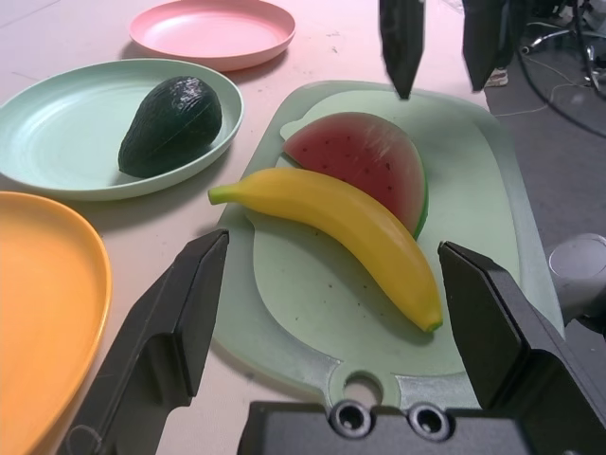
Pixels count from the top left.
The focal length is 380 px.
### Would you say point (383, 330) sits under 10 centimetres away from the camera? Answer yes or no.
No

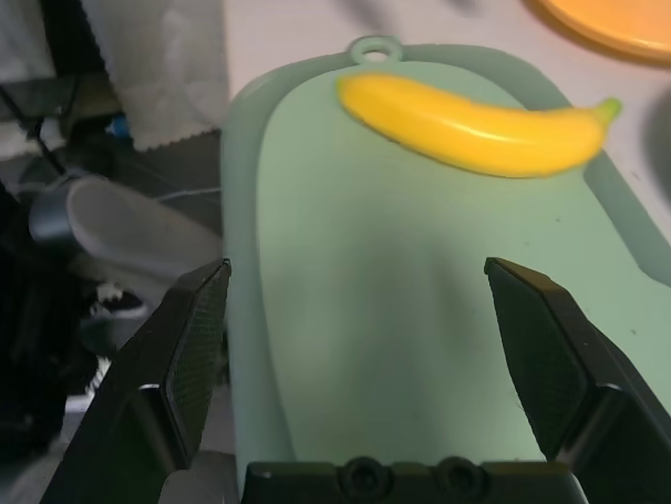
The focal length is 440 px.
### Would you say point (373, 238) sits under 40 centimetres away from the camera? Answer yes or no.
Yes

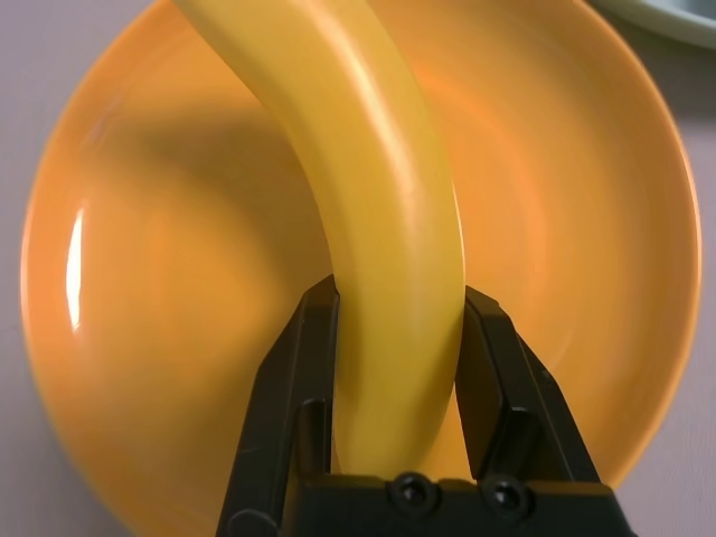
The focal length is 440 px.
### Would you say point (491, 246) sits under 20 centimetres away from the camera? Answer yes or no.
Yes

